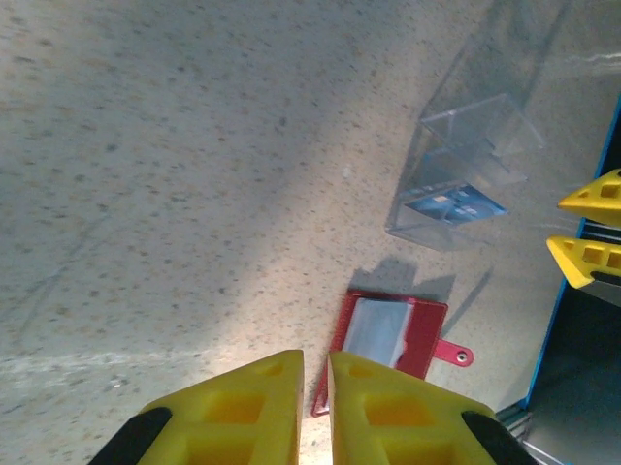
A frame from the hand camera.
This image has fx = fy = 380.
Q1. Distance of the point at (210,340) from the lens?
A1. Around 8.8 in.

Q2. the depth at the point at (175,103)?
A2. About 7.1 in.

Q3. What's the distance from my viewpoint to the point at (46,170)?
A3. Roughly 6.0 in from the viewpoint.

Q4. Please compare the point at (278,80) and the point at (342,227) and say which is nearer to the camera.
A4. Looks like the point at (278,80).

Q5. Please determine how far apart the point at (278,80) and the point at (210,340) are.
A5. Straight line: 6.1 in.

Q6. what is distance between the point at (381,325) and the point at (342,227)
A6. Estimated: 3.7 in.

